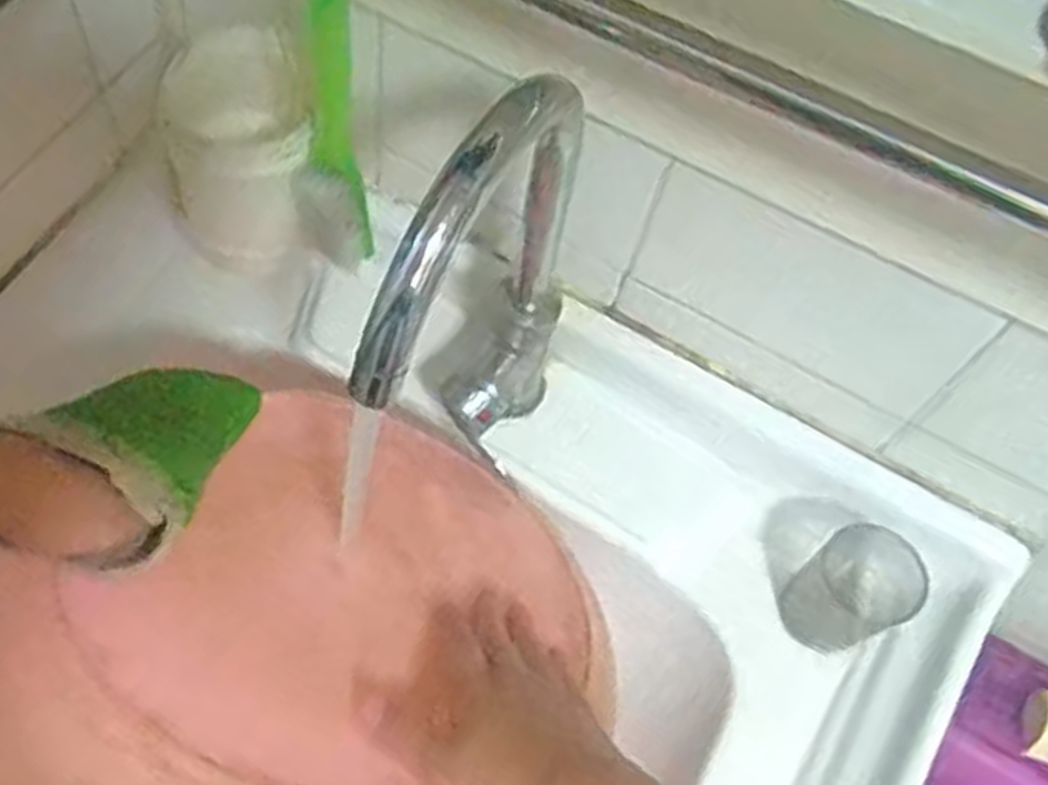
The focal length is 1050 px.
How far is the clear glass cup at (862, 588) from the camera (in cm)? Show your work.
Edges: (907, 541), (803, 644)
Real size: about 9.7 cm
Size in the image = sqrt((907 - 803)^2 + (644 - 541)^2) = 146 px
Distance = focal length * real size / size in the image = 1050 * 9.7 / 146 = 69.8 cm
